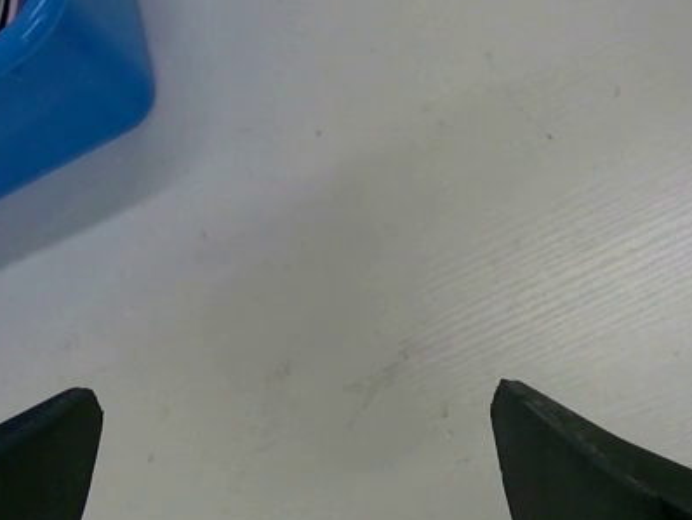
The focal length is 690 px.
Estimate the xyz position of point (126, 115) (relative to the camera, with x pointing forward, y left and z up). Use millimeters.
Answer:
(418, 133, 87)

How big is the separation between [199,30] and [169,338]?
0.640 feet

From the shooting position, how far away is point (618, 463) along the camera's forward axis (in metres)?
0.095

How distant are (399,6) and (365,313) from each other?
0.571ft

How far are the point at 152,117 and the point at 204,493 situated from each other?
23.0 centimetres

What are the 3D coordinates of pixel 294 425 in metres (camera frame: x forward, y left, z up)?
(0.346, 0.026, -0.084)

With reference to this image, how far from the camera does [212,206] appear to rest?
398mm

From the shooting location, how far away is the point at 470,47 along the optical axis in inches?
14.61

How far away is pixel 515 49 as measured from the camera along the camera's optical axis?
362 mm

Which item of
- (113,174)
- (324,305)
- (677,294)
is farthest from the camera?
(113,174)

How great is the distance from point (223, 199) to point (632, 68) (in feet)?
0.729

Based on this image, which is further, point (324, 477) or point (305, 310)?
point (305, 310)

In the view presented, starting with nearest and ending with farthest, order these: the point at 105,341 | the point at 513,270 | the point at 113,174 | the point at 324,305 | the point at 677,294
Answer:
the point at 677,294
the point at 513,270
the point at 324,305
the point at 105,341
the point at 113,174

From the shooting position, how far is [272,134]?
0.398 metres

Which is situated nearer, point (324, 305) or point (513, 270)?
point (513, 270)

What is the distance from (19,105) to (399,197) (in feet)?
0.704

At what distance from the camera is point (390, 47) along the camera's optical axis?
387 millimetres

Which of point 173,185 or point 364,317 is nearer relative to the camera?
point 364,317

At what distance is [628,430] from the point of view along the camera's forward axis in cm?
29.7

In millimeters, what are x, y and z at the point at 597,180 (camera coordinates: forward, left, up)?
(331, -118, 37)

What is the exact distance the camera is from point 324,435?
339 mm

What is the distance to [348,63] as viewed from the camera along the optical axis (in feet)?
1.290

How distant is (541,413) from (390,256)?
0.237 meters
